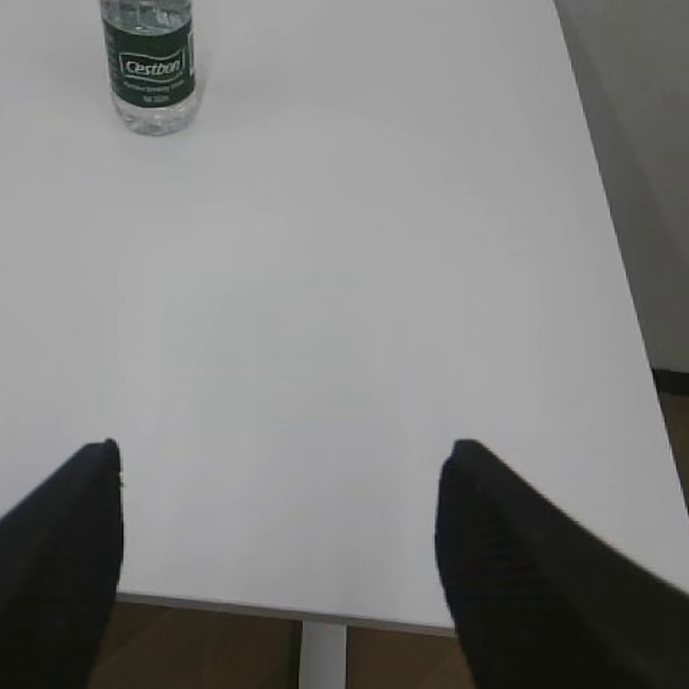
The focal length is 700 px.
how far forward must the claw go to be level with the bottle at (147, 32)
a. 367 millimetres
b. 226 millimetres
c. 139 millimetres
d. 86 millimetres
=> a. 367 millimetres
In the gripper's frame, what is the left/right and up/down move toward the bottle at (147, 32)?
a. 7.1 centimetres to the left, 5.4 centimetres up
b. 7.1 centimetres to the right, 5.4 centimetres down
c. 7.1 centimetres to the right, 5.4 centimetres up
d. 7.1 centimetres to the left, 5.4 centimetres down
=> a. 7.1 centimetres to the left, 5.4 centimetres up
